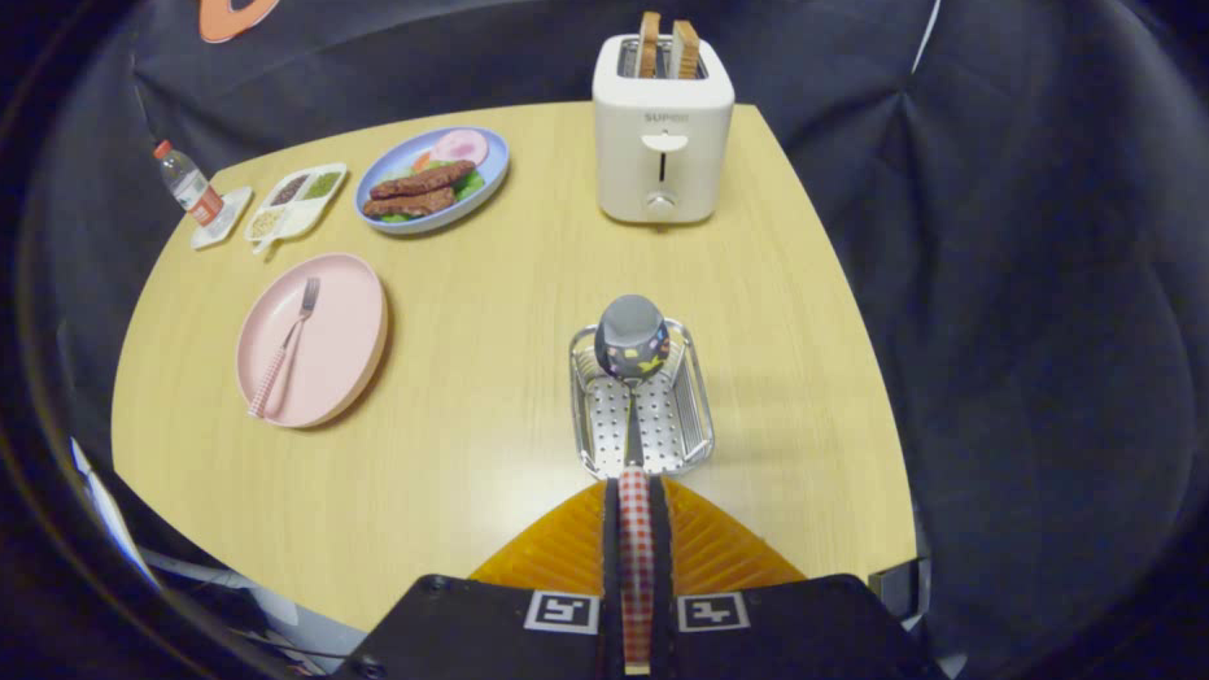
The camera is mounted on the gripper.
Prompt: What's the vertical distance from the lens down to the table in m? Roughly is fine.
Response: 0.32m

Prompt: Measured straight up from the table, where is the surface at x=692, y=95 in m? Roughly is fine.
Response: 0.17m

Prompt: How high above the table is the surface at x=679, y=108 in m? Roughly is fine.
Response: 0.16m

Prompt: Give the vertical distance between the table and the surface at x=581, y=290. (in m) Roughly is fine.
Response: 0.00m

